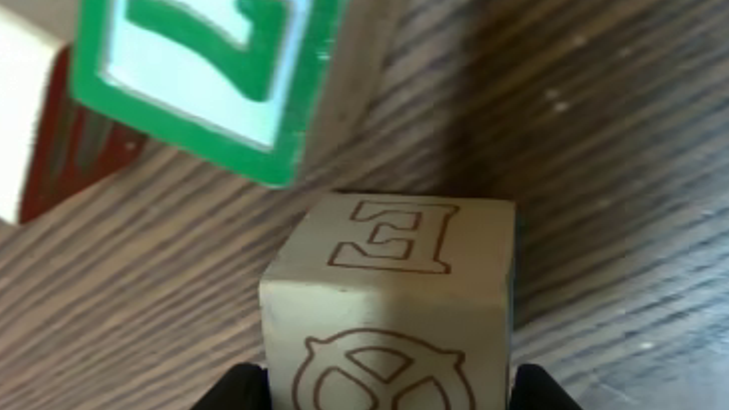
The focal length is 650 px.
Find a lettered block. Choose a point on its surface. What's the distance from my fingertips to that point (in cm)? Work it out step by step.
Where the fingertips would meet: at (365, 401), depth ≈ 9.5 cm
Lettered block: at (384, 291), depth ≈ 8.1 cm
Ahead = object depth − fingertip depth = 8.1 − 9.5 = -1.4 cm
Right of the fingertips ≈ 0.2 cm
Down from the fingertips ≈ -1.9 cm
Straight-line distance = √(ahead² + right² + down²) = √((-1.4)² + 0.2² + (-1.9)²) = 2.4 cm
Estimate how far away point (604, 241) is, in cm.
9.8
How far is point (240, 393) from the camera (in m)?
0.083
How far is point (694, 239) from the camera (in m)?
0.094
